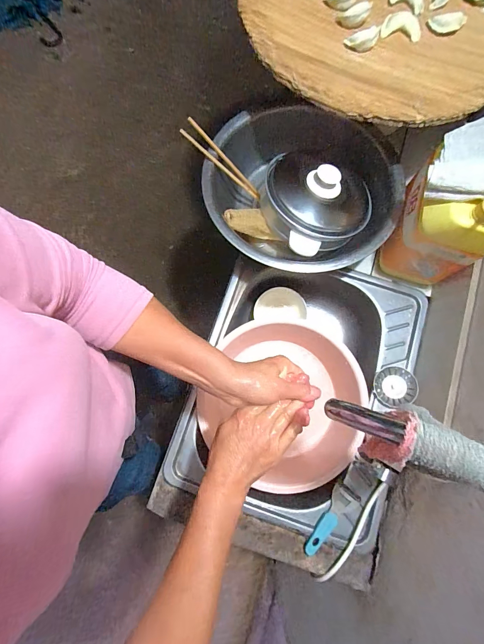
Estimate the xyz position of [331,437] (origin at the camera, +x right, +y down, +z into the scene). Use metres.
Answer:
(0.183, 0.236, 0.650)

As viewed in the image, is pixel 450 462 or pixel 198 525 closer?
pixel 450 462

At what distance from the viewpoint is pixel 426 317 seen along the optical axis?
0.661 meters

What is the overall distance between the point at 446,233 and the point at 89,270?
525mm

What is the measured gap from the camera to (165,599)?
32.5 cm

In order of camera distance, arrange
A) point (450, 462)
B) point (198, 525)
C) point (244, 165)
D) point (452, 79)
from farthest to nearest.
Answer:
point (244, 165), point (452, 79), point (198, 525), point (450, 462)

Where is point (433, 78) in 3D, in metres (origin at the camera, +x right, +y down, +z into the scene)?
(0.324, -0.412, 0.538)

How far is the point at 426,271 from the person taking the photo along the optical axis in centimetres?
61.8

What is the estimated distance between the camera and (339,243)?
0.645 m

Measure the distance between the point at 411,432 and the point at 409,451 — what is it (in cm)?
1.4

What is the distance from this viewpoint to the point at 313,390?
42.9 centimetres

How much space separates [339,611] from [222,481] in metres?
1.138

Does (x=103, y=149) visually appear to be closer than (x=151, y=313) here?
No

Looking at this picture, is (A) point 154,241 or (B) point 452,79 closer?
(B) point 452,79

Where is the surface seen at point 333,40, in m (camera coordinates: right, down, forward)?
(0.159, -0.488, 0.551)

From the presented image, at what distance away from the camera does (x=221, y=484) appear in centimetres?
39.7

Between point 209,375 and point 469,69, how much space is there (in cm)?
67.4

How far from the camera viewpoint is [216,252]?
74.9 centimetres

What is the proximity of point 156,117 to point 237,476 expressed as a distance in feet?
2.033

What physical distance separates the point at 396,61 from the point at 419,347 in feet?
1.713

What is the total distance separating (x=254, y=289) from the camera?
2.460ft

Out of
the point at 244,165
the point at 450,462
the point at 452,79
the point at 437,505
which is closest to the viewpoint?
the point at 450,462

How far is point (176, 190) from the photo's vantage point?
2.224 feet
